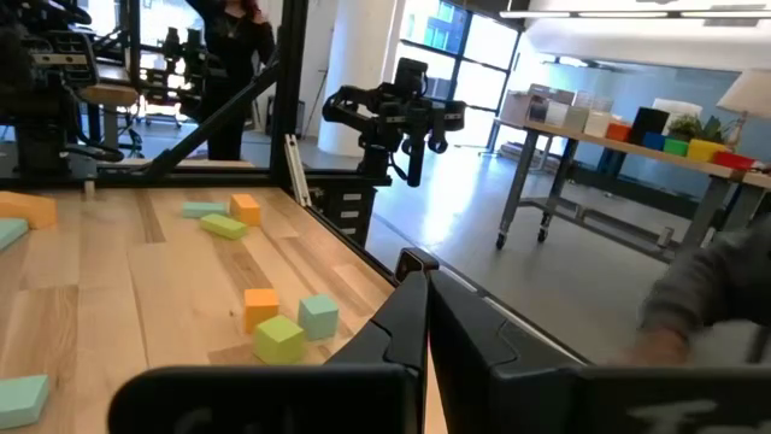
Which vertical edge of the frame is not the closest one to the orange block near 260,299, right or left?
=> right
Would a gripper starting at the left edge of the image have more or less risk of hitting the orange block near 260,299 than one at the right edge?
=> more
